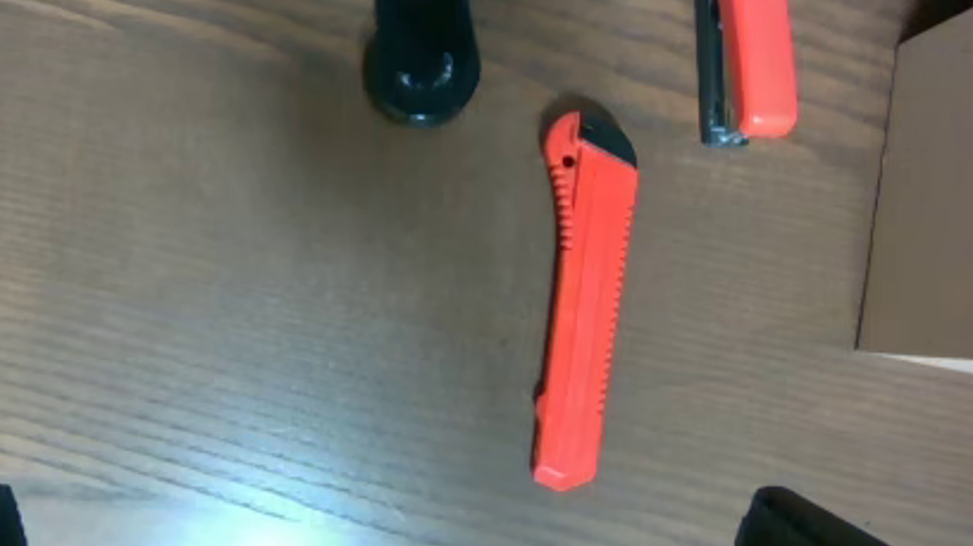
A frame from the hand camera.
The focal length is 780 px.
Prompt: To center the gripper on the red cutter located at (587, 149), go left or right?
Response: right

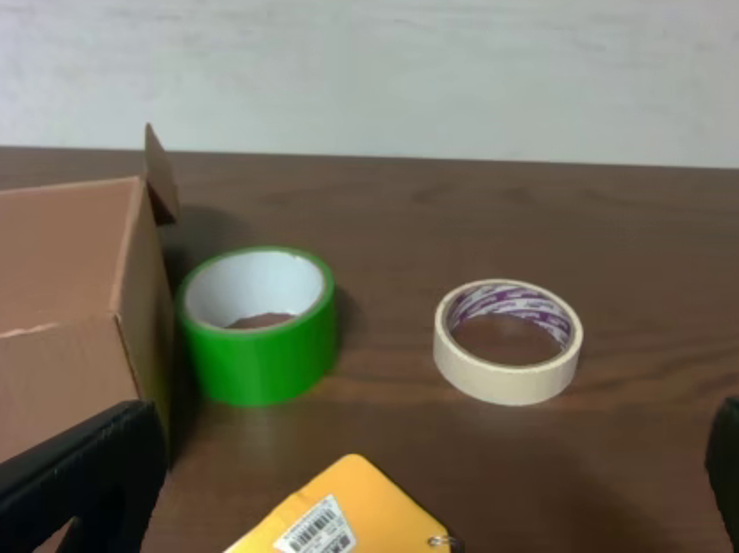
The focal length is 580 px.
Prompt: To center the gripper on the box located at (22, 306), go left or right?
Response: left

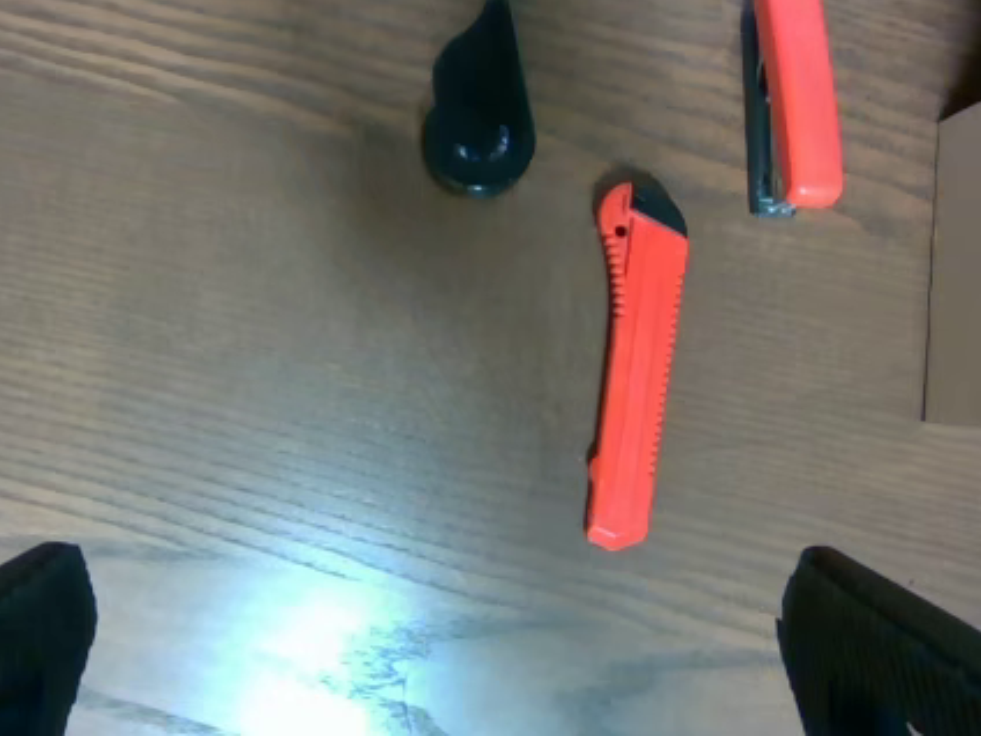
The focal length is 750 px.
Prompt: To center the gripper on the red cutter located at (644, 230), go left or right?
Response: right

